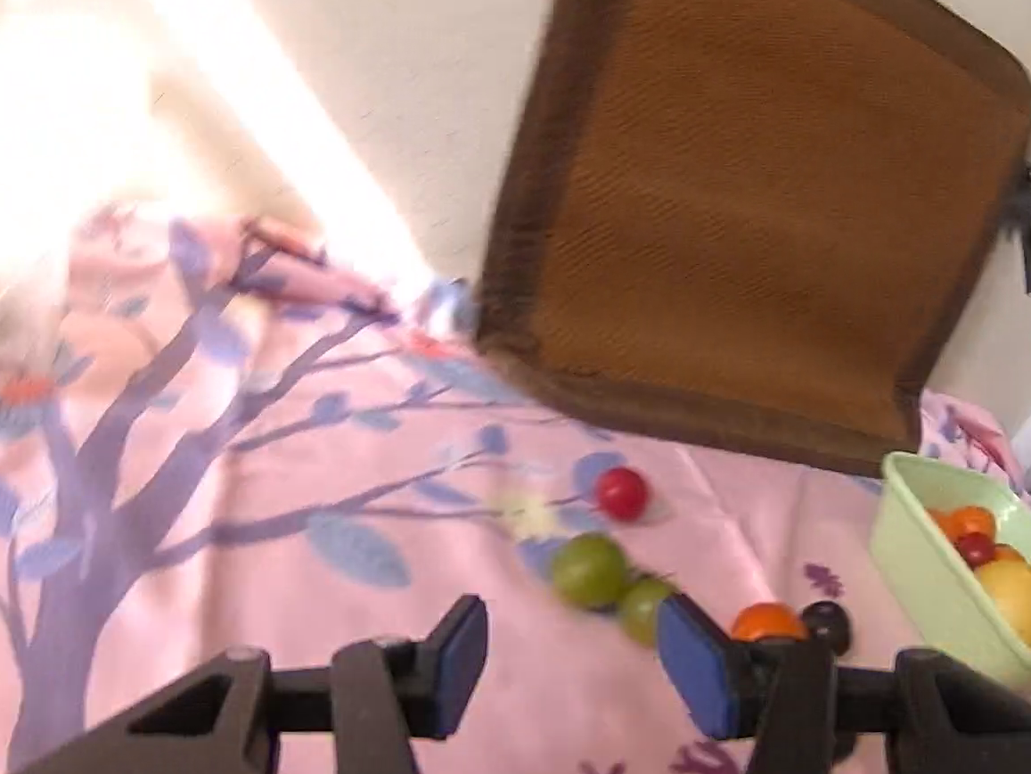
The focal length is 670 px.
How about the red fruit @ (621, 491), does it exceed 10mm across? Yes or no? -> Yes
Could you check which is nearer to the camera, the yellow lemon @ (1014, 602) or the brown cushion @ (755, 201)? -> It's the yellow lemon.
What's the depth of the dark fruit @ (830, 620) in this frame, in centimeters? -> Close to 27.5cm.
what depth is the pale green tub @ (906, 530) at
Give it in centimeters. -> Close to 34.1cm.
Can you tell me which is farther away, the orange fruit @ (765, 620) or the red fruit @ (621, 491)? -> That would be the red fruit.
